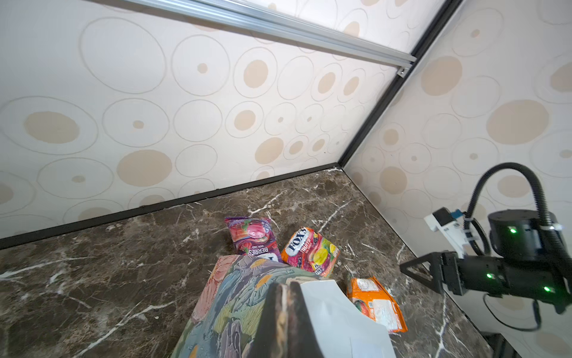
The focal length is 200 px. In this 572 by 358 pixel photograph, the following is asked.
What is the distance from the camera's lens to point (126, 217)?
47.3 centimetres

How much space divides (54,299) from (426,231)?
995mm

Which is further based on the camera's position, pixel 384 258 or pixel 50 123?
pixel 384 258

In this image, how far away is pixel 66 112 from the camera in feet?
1.017

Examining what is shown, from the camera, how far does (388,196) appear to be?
32.40 inches

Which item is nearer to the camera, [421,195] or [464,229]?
[464,229]

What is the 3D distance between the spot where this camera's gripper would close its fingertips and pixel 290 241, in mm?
457

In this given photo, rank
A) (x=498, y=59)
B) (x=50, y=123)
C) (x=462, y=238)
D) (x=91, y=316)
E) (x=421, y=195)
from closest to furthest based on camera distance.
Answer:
(x=50, y=123) → (x=91, y=316) → (x=462, y=238) → (x=498, y=59) → (x=421, y=195)

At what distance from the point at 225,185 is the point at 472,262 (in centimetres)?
61.2

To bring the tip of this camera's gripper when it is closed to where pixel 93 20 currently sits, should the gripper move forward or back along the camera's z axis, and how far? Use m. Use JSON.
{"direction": "forward", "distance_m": 0.162}

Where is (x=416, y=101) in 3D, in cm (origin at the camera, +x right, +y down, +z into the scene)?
(45.7, -24.7, 69.0)

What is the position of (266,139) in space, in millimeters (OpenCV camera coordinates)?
(-51, -108, 600)

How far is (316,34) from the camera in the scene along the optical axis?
40.0cm

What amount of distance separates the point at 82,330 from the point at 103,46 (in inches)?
16.54

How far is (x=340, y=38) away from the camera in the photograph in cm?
43.8

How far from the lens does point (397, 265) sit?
65.0 centimetres

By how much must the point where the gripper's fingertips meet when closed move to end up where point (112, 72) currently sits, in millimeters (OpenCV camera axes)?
(-263, -201, 209)

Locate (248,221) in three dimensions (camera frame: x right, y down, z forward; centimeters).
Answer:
(-9.0, 10.4, 51.0)

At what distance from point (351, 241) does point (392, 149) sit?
0.385 meters

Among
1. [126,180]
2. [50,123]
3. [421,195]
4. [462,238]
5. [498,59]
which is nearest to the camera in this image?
[50,123]

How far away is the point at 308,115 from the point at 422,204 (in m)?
0.519

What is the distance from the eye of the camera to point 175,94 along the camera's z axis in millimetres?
376

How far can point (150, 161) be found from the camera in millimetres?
448

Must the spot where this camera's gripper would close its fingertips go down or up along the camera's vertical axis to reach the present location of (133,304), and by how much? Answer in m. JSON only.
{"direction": "down", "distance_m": 0.170}

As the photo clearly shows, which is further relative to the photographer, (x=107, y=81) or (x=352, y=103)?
(x=352, y=103)

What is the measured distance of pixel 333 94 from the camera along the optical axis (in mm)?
610

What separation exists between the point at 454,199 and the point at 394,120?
1.051ft
